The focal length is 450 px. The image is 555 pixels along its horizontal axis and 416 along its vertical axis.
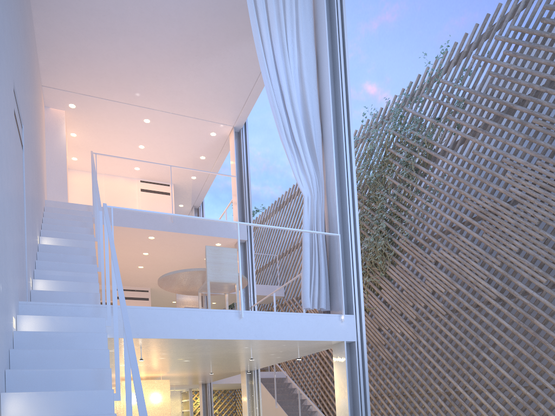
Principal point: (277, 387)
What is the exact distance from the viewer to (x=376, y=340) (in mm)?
5076

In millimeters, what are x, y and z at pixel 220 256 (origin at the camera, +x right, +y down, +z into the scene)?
(-335, -766, 2611)

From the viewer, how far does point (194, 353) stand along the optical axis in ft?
9.69

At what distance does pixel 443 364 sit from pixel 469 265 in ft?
3.08

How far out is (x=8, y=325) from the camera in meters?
1.76

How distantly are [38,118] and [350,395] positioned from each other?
3160 mm

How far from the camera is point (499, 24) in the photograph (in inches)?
149

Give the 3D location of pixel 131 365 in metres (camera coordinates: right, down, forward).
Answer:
(-0.36, -0.05, 1.10)

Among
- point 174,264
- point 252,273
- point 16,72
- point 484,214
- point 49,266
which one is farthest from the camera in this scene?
point 174,264

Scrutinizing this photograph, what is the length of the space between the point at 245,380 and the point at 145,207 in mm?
2707

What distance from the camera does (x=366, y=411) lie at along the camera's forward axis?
9.13 feet

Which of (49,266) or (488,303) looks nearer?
(49,266)

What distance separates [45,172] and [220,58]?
5.98 feet

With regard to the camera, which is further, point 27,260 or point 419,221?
point 419,221

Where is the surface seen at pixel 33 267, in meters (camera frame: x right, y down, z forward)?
(-1.50, -0.74, 2.75)

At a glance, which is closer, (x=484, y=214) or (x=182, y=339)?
(x=182, y=339)

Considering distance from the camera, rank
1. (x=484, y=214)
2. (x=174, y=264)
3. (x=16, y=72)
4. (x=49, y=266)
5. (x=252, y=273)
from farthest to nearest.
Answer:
(x=174, y=264), (x=252, y=273), (x=484, y=214), (x=49, y=266), (x=16, y=72)

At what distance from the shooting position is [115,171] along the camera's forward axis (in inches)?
208

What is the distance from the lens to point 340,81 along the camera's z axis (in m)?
2.85

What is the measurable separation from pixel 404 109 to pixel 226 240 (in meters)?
2.32

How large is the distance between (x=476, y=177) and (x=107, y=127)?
11.7 feet

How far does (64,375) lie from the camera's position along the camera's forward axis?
171 centimetres

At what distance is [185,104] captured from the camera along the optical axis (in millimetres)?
4197
